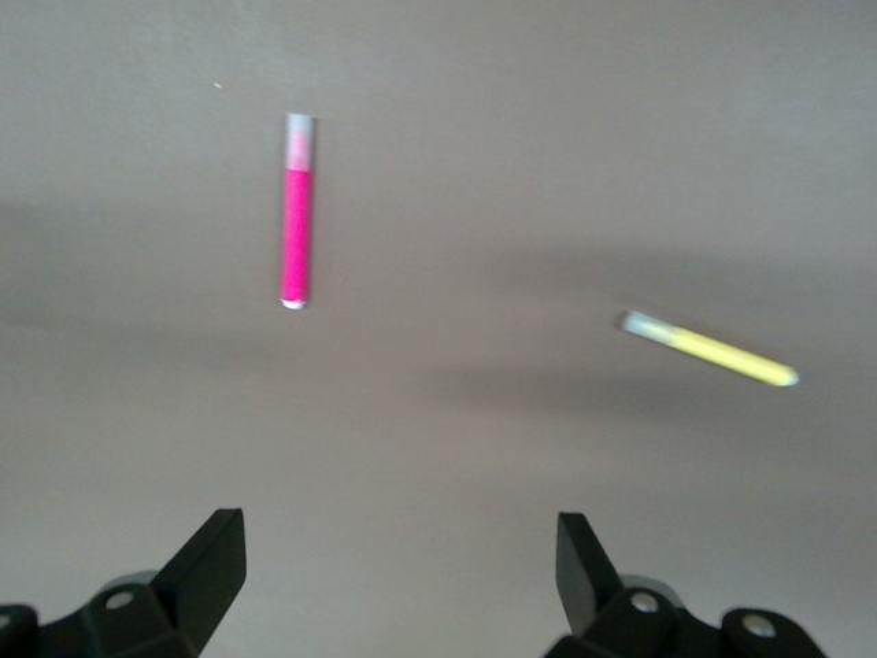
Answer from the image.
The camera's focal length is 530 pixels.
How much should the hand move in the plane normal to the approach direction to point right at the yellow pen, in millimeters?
208 to the right, 20 up
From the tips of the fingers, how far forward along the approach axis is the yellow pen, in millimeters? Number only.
224
